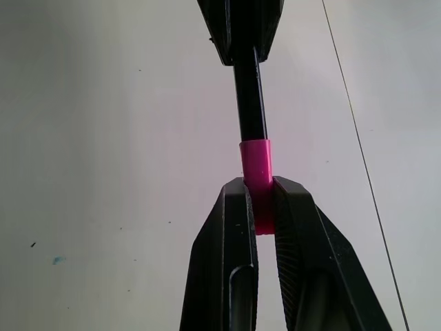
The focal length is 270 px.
the spot at (x=280, y=198) z-depth	8 centimetres
closer to viewer the spot at (x=71, y=154) vs the pink-red cap at (x=256, y=165)	the pink-red cap at (x=256, y=165)
the spot at (x=320, y=12) or the spot at (x=132, y=302) in front	the spot at (x=132, y=302)
the spot at (x=328, y=30) depth	25 centimetres
line length the pink-red cap at (x=256, y=165) to the spot at (x=276, y=18)	5 centimetres
the spot at (x=276, y=18) camera distance	10 centimetres
camera-to-spot at (x=124, y=80) distance	17 centimetres
